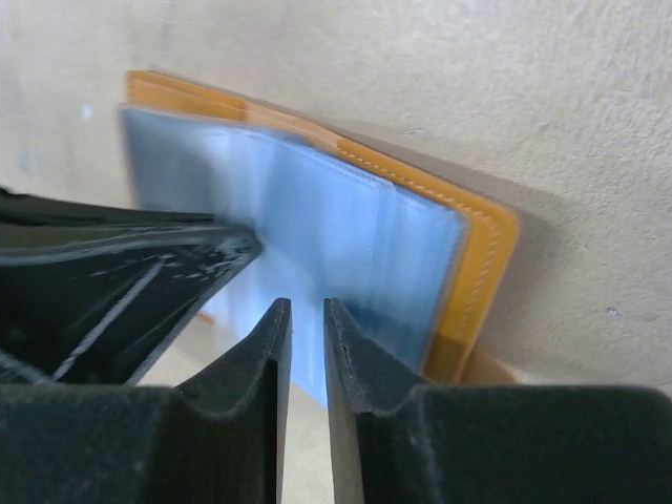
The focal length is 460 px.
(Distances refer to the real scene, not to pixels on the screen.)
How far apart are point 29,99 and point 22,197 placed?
0.414 ft

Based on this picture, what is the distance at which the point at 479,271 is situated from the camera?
13.0 cm

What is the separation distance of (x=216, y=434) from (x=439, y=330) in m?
0.11

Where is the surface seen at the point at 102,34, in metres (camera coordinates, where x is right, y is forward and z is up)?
(-0.097, 0.184, 0.090)

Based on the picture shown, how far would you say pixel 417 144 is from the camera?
0.13 meters

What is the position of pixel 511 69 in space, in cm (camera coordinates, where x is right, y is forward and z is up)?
(4.3, 11.4, 4.4)

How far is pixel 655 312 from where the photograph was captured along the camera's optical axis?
0.12m

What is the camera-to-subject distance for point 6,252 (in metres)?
0.11

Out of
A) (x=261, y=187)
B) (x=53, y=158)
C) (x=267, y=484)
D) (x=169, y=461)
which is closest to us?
(x=169, y=461)

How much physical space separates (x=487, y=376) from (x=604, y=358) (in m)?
0.03

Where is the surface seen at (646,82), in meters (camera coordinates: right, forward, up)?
(0.067, 0.102, 0.037)

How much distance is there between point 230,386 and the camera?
76 mm

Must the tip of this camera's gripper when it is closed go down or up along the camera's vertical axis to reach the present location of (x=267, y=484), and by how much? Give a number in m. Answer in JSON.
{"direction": "down", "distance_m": 0.021}

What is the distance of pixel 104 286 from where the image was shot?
138mm

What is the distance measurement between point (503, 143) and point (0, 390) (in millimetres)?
118

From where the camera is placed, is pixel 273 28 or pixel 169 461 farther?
pixel 273 28

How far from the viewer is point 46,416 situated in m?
0.03

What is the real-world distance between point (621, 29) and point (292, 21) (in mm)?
86

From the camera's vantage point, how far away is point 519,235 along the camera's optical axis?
12.7 cm

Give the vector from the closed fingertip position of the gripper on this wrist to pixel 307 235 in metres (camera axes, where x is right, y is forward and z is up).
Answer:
(0.000, 0.004, 0.023)

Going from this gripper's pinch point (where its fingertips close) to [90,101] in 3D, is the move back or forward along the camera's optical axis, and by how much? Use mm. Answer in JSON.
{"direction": "forward", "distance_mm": 55}

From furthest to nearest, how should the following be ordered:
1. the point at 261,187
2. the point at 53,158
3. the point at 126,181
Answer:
the point at 53,158 → the point at 126,181 → the point at 261,187

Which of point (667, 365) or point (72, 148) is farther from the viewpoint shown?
point (72, 148)

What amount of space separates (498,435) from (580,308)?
0.357 feet

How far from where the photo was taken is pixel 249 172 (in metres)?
0.16

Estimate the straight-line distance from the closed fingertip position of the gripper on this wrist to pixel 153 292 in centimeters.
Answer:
5.2

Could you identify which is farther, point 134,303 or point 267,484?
point 134,303
